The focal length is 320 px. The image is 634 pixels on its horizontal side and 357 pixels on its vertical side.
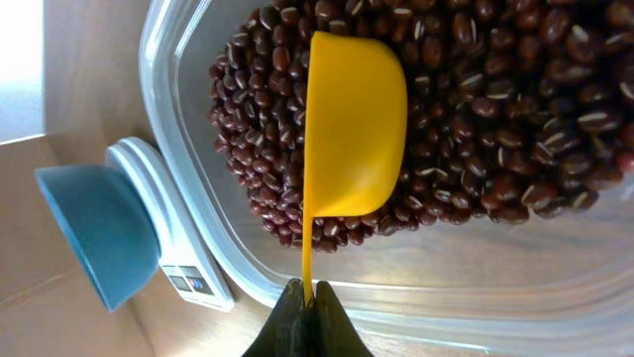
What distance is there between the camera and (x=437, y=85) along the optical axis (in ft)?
0.295

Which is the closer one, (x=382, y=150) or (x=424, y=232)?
(x=382, y=150)

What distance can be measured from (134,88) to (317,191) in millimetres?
344

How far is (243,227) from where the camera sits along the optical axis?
148 mm

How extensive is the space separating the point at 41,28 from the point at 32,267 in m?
0.705

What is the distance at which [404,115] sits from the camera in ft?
0.296

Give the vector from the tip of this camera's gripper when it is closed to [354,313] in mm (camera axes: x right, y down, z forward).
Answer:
(27, 58, 124)

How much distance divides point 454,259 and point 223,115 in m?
0.123

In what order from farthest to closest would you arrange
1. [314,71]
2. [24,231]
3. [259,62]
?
[24,231] → [259,62] → [314,71]

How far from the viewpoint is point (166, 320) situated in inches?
26.45

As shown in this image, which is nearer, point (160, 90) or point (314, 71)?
point (314, 71)

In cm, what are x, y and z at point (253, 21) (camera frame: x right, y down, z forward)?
(-2.1, -5.3, 10.8)

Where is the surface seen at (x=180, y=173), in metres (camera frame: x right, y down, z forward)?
(-0.060, -0.002, 0.143)

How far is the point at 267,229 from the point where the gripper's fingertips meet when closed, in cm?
6.0

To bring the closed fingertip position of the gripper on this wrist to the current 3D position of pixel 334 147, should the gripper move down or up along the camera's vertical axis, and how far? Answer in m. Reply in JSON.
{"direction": "up", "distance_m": 0.043}

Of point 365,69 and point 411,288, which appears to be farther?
point 411,288

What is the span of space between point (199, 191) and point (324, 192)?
0.078 meters

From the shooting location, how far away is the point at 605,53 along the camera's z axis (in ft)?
0.199

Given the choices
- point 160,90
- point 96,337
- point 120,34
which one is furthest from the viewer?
point 96,337

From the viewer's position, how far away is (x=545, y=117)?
0.072 metres

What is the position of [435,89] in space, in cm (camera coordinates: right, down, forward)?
(3.5, -2.5, 9.1)

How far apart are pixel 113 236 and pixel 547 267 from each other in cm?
32.9

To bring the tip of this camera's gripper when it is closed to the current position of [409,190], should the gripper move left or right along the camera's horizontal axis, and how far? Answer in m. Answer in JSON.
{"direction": "right", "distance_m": 0.032}

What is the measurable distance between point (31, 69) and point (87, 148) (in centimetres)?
21.3

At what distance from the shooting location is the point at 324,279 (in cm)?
22.8

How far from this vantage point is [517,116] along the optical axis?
7.8cm

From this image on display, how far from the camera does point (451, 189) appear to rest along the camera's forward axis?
9.8 centimetres
